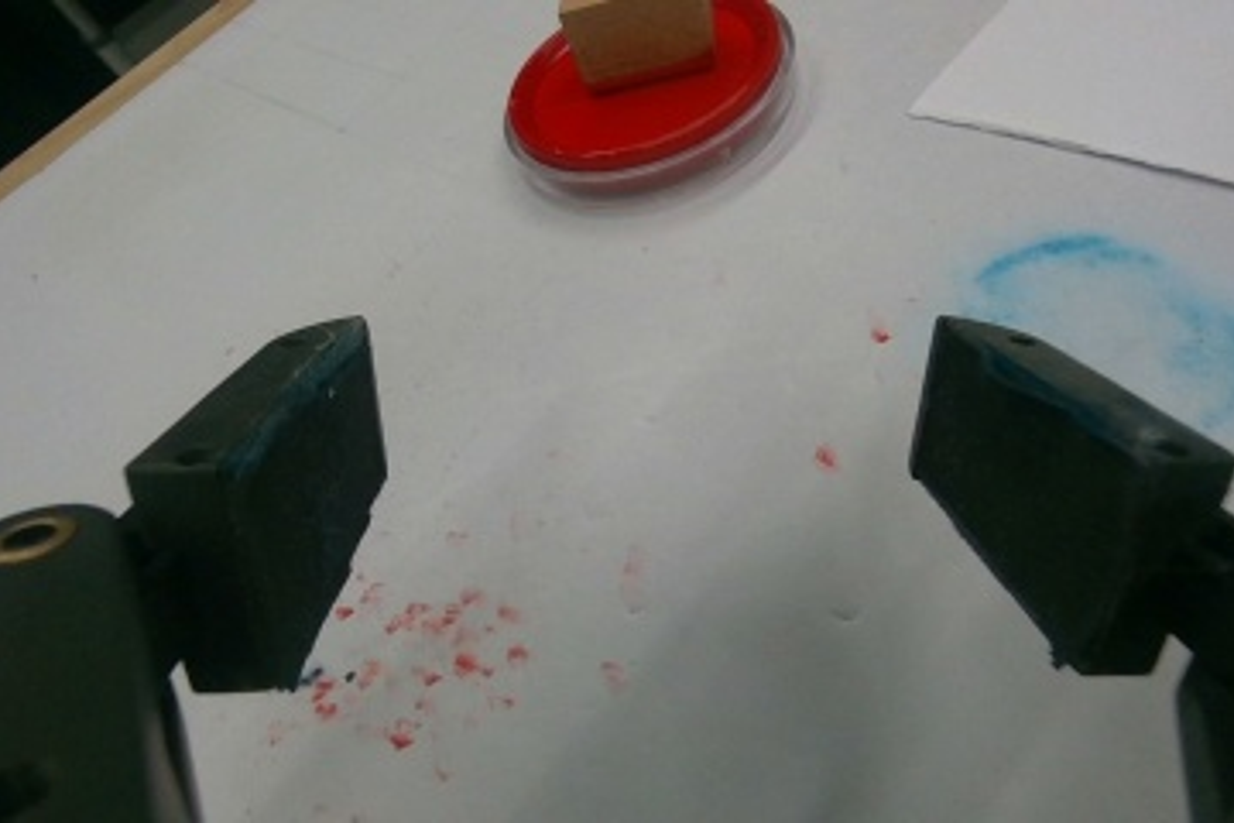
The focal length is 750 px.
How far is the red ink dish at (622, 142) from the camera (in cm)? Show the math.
Actual size ≈ 7.5 cm
Opposite edges: (509, 130), (791, 73)
Size in the image = √((791 − 509)² + (130 − 73)²) = 288 px
Distance = focal length × actual size ÷ size in the image = 750 × 7.5 ÷ 288 = 19.5 cm
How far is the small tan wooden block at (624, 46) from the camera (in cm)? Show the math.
Actual size ≈ 3.5 cm
Opposite edges: (570, 46), (711, 46)
Size in the image = 711 − 570 = 141 px
Distance = focal length × actual size ÷ size in the image = 750 × 3.5 ÷ 141 = 18.6 cm
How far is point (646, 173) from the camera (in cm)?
18.1
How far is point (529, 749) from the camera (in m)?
0.127
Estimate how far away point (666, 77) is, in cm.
19.4
